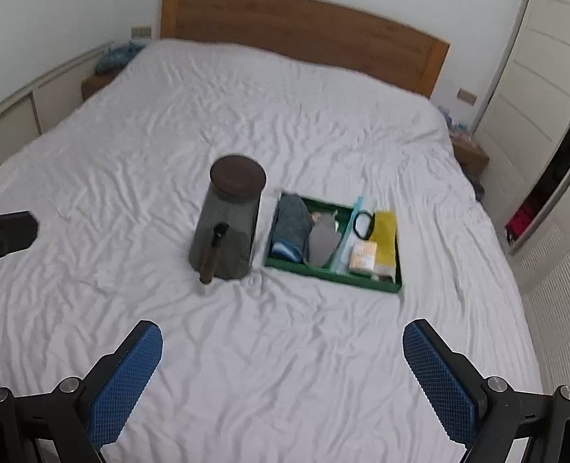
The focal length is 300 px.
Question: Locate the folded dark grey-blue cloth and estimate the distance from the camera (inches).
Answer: column 291, row 224, 23 in

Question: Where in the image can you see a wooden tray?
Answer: not found

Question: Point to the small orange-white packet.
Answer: column 363, row 258

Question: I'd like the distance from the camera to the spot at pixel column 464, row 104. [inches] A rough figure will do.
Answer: 55 in

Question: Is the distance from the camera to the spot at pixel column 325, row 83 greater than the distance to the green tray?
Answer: yes

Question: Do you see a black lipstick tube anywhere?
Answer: no

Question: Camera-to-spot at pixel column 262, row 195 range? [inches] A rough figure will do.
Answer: 27 in

